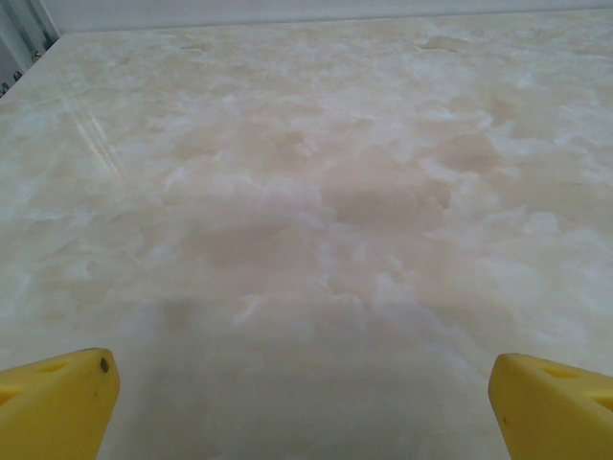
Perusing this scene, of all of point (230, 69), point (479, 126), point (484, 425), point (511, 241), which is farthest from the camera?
point (230, 69)

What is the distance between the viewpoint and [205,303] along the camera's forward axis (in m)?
0.174

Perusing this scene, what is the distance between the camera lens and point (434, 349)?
0.504ft

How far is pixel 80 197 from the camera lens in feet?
0.736

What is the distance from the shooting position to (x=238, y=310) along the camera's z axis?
0.171m

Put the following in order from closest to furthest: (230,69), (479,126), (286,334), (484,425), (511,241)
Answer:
(484,425) < (286,334) < (511,241) < (479,126) < (230,69)

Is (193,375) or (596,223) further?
(596,223)

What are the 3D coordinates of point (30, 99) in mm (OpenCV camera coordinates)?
(-219, -109, 303)

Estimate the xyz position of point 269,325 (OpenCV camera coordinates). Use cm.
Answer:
(-1.3, 4.0, 16.5)

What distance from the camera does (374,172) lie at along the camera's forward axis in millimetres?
222

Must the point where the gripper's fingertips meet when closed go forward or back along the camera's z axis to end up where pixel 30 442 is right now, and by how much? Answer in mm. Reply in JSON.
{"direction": "back", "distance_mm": 28}

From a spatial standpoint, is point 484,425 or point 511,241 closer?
point 484,425

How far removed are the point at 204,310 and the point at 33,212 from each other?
0.132 meters

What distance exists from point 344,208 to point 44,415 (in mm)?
161

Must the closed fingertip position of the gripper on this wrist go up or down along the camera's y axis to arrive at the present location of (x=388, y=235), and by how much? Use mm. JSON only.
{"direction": "up", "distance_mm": 33}

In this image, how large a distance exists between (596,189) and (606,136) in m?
0.052

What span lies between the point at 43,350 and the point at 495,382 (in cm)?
17.7

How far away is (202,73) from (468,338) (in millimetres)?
279

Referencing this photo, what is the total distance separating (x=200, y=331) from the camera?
0.165 m

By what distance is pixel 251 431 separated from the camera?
139 millimetres

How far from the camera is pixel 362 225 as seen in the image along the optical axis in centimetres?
19.7

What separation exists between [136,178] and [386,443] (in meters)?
0.197

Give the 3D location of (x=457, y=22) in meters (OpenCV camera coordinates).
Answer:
(0.143, -0.192, 0.340)

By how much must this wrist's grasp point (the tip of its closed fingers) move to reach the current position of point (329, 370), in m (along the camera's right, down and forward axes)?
(0.011, 0.021, 0.057)

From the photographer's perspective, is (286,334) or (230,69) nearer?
(286,334)

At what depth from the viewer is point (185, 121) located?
10.56 inches

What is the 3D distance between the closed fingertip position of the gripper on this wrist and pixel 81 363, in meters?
0.050
